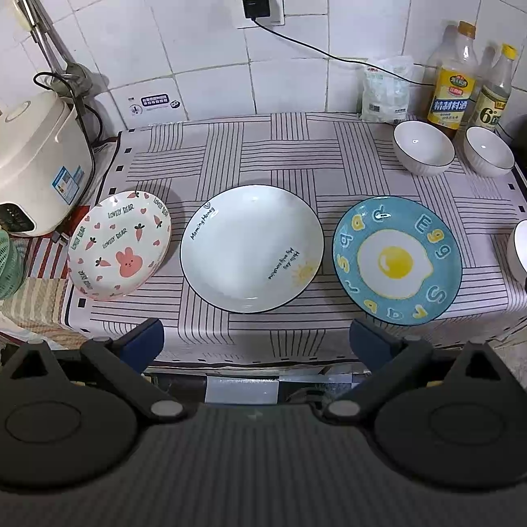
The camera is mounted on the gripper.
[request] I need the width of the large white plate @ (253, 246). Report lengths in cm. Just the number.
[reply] 19.6
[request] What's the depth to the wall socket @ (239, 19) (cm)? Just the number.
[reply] 42.7
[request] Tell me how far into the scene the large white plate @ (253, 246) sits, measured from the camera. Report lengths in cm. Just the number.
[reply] 42.7
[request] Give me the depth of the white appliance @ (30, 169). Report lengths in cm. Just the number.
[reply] 38.8
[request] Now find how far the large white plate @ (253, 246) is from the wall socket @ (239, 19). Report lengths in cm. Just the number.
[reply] 41.1
